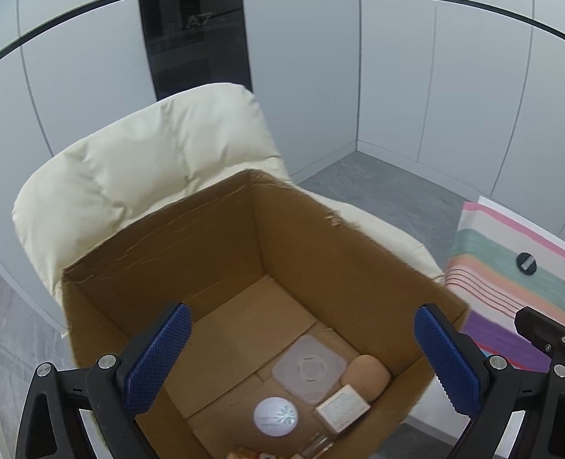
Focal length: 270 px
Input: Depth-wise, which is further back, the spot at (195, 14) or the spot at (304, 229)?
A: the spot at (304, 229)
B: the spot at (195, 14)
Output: B: the spot at (195, 14)
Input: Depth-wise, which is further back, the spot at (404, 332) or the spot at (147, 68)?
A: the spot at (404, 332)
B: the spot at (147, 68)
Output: B: the spot at (147, 68)
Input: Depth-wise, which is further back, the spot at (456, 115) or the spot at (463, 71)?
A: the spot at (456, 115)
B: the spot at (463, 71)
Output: A: the spot at (456, 115)
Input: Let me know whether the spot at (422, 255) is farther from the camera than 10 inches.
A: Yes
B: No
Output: A: Yes
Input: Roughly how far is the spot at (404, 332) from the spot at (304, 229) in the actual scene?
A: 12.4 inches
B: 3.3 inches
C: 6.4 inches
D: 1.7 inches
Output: C: 6.4 inches
